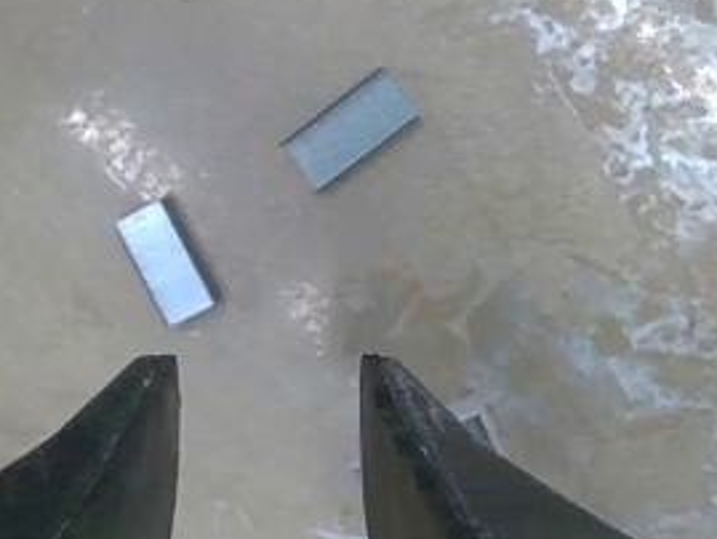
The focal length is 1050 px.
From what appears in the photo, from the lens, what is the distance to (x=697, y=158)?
21.1 centimetres

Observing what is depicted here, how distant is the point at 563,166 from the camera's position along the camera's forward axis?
0.215 metres

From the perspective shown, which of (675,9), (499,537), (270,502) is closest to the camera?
(499,537)

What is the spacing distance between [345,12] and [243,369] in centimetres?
8.0

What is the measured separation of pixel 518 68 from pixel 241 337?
82 millimetres

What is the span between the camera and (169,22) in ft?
0.725

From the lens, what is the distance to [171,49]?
8.73 inches

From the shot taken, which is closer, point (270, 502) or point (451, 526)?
point (451, 526)

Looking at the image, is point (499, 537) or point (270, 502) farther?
point (270, 502)

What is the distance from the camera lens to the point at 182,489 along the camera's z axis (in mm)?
237

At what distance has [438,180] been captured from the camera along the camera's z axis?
0.717 feet

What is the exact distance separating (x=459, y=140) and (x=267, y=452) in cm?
8.0

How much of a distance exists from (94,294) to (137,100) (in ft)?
0.147

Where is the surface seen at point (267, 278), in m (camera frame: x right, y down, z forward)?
(-0.020, 0.002, 0.227)

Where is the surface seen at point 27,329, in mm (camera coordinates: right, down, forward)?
(-76, 14, 237)

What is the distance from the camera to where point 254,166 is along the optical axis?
0.733 ft

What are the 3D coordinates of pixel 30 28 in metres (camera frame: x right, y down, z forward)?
(-0.072, -0.053, 0.225)

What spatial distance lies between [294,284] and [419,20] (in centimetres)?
6.1

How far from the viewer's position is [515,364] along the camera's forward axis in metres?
0.222

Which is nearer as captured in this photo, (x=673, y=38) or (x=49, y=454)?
(x=49, y=454)

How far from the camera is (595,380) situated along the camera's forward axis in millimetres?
221

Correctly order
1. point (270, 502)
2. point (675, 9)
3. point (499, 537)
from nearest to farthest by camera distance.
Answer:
point (499, 537) → point (675, 9) → point (270, 502)

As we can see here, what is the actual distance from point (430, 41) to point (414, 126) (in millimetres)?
17
